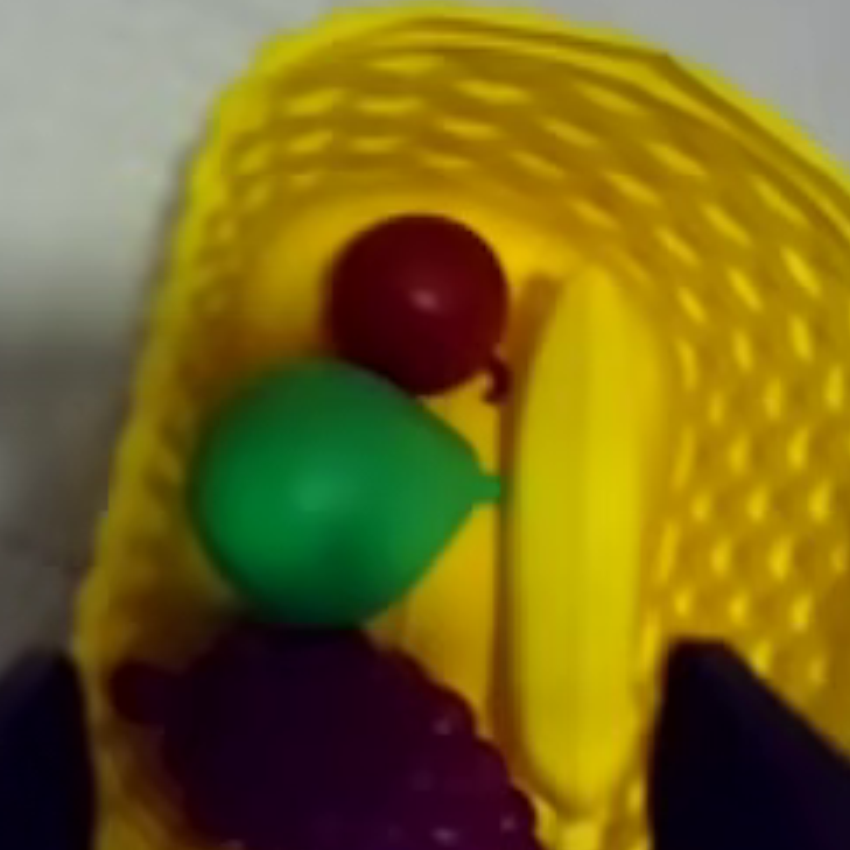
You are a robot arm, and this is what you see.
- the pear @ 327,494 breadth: 0.062 meters
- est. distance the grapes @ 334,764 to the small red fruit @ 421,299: 0.114 meters
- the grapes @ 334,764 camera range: 0.303 meters
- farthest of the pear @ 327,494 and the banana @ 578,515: The banana
